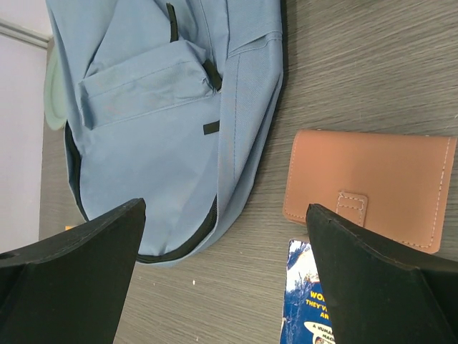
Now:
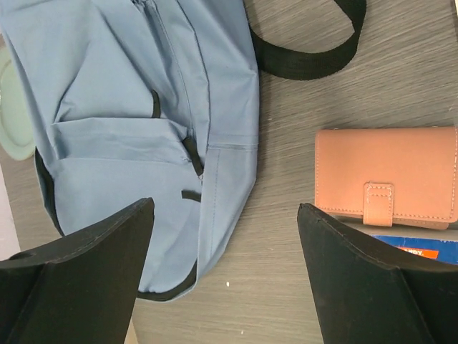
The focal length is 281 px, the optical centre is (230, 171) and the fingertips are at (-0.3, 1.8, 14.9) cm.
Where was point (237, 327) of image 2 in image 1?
[194, 333]
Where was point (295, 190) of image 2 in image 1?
[274, 191]
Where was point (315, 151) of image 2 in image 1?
[292, 151]
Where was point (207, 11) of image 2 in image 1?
out of view
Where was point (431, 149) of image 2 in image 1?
[418, 159]
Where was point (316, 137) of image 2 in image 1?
[296, 136]
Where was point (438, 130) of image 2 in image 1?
[429, 140]
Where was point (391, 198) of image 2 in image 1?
[362, 213]
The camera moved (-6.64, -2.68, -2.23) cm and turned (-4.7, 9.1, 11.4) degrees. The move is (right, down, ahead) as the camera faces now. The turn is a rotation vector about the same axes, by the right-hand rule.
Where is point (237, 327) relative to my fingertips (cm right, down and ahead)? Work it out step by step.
Match in image 1: (194, 333)
Lens distortion: small
Without the rotation = (194, 333) rotated by (4.7, -9.1, -11.4) degrees = (181, 315)
Shift in x = 181 − 237 = -56 px
Pixels from centre = 181 − 230 = -49 px
Depth = (focal length × move right − pixels from centre × move ahead) ÷ shift = (281 × (-6.64) − (-49) × (-2.23)) ÷ (-56) = (-1865.84 − 109.27) ÷ (-56) = -1975.11 ÷ (-56) = 35.3 cm
Right of the camera ≈ 1.0 cm
Down from the camera ≈ 19.7 cm
From the fingertips = (right, down, depth) − fingertips = (1.0, 19.7, 35.3) − (-0.3, 1.8, 14.9) = (1.3, 17.9, 20.4) cm
Would closing now pinch that exact spot? no
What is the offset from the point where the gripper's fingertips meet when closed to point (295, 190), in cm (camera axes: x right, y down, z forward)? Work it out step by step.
Match in image 1: (274, 191)
Lens distortion: small
Without the rotation = (274, 191) rotated by (4.7, -9.1, -11.4) degrees = (230, 163)
Shift in x = 230 − 295 = -65 px
Pixels from centre = 230 − 230 = 0 px
Depth = (focal length × move right − pixels from centre × move ahead) ÷ shift = (281 × (-6.64) − 0 × (-2.23)) ÷ (-65) = (-1865.84 − 0) ÷ (-65) = -1865.84 ÷ (-65) = 28.7 cm
Right of the camera = (x − centre x) × depth ÷ focal length = (295 − 230) × 28.7 ÷ 281 = 6.6 cm
Down from the camera = (y − centre y) × depth ÷ focal length = (190 − 171) × 28.7 ÷ 281 = 1.9 cm
From the fingertips = (right, down, depth) − fingertips = (6.6, 1.9, 28.7) − (-0.3, 1.8, 14.9) = (6.9, 0.1, 13.8) cm
Would closing now pinch that exact spot? no
